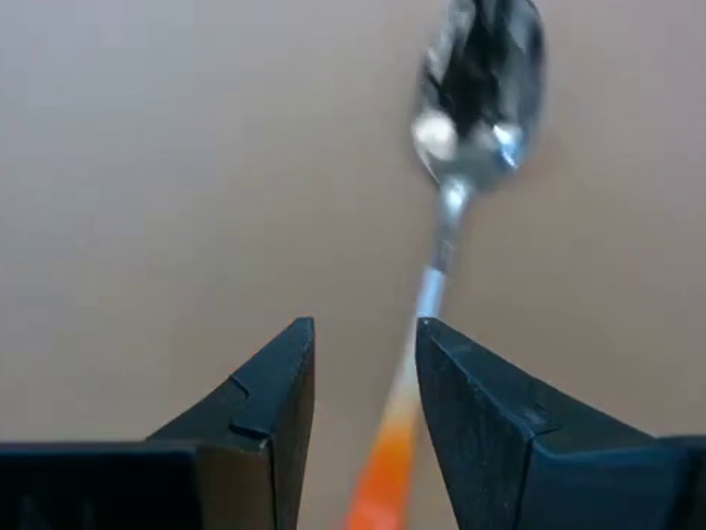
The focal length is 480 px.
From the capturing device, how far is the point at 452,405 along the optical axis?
8.4 cm

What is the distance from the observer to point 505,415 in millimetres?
65

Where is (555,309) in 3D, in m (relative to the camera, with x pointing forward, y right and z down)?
(0.152, 0.064, 0.014)

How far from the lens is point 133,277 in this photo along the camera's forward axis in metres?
0.188

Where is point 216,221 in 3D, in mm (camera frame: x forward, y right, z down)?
(180, -52, -17)

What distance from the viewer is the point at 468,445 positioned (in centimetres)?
7.7

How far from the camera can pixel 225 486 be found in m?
0.041

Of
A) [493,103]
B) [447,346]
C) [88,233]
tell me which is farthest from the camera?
[88,233]

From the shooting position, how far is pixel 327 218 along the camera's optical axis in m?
0.169

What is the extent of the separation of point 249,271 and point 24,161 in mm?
121

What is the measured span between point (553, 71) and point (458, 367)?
118 mm

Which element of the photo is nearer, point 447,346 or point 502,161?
point 447,346

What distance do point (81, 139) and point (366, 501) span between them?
18.3 centimetres

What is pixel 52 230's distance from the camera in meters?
0.198

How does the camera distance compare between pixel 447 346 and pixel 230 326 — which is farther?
pixel 230 326

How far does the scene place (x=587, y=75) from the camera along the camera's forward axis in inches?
6.00

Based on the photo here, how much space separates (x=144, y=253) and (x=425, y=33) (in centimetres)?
13.4
